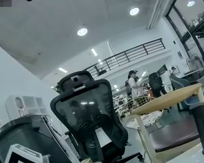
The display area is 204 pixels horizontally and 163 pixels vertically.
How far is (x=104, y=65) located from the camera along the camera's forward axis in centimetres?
615.4

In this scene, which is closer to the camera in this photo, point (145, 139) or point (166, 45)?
point (145, 139)

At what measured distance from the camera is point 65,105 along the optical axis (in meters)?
0.84

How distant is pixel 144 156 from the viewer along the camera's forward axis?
0.99m

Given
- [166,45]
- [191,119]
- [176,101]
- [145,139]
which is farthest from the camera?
[166,45]

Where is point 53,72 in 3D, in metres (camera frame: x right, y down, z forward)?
(-2.748, -0.571, 6.231)

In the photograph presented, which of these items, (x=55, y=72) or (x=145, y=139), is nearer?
(x=145, y=139)

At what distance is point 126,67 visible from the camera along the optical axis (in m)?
5.52

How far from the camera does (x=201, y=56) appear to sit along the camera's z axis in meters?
3.44

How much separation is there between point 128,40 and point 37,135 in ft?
20.46

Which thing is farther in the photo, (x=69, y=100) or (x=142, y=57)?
(x=142, y=57)

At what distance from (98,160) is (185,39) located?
5976 millimetres

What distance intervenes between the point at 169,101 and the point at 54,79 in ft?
21.84

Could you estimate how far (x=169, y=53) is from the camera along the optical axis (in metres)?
5.19

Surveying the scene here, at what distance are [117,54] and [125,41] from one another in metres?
0.94

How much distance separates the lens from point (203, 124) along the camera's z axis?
186mm

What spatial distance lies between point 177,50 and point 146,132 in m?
5.82

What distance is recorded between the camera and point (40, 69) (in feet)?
19.85

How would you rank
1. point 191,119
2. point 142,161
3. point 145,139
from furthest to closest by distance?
point 142,161, point 191,119, point 145,139

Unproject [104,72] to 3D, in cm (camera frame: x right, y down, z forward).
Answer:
(13.9, -45.3, 573.5)

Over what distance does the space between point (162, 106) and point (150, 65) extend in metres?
5.69

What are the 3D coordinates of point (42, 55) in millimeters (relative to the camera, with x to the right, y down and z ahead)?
(-3182, -1526, 5784)

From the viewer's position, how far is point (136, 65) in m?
5.46
